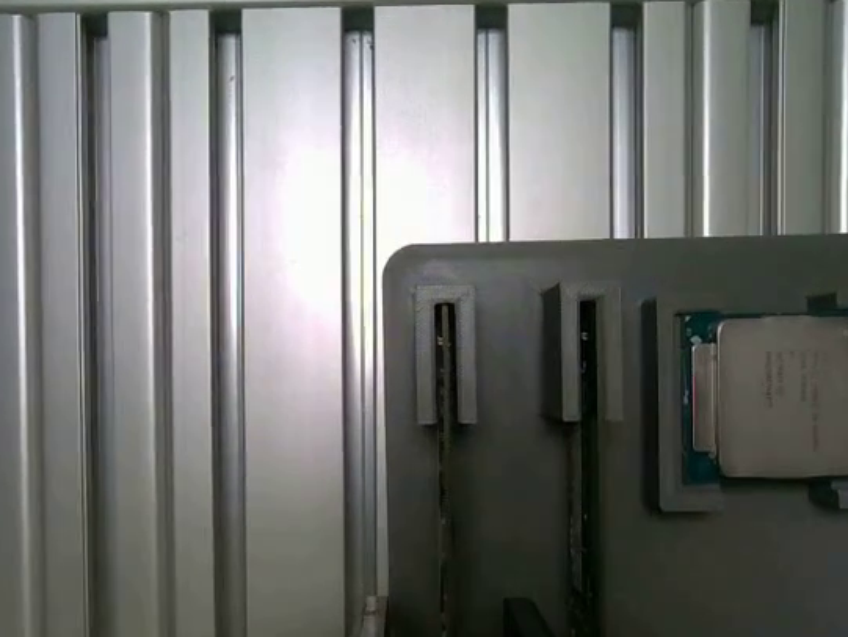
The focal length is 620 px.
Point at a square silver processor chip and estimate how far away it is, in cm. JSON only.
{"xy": [782, 394], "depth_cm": 16.0}
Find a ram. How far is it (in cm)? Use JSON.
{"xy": [442, 471], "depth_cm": 16.9}
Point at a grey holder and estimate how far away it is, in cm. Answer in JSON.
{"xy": [529, 314], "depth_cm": 17.5}
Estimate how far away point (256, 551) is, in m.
0.185
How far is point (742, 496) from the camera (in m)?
0.174
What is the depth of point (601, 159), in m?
0.181
